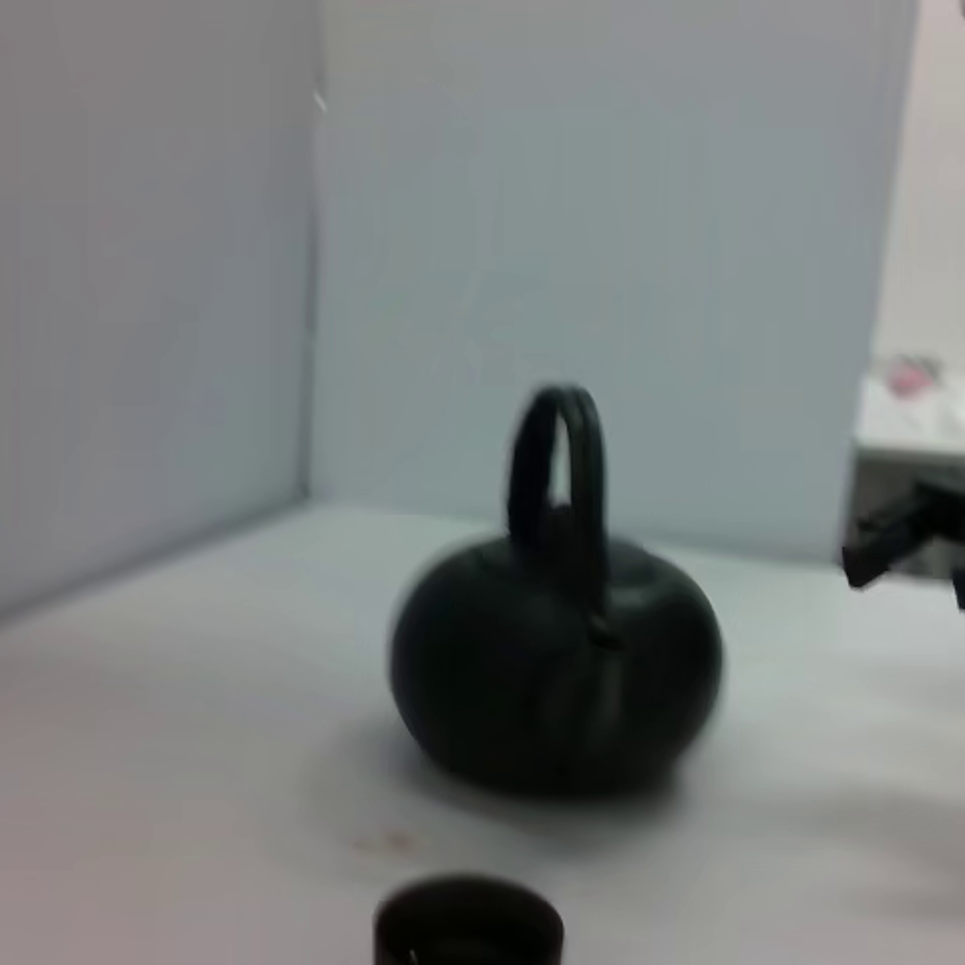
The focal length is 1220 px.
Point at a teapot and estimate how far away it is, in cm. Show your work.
Pixel: (557, 660)
Endpoints: (465, 549), (712, 704)
Size in the image = sqrt((712 - 465)^2 + (704 - 549)^2) = 292 px
Real size ≈ 11.1 cm
Depth = focal length * real size / size in the image = 1220 * 11.1 / 292 = 46.4 cm
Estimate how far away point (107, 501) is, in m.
0.711
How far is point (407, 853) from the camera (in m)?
0.423
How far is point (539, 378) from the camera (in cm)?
87.6
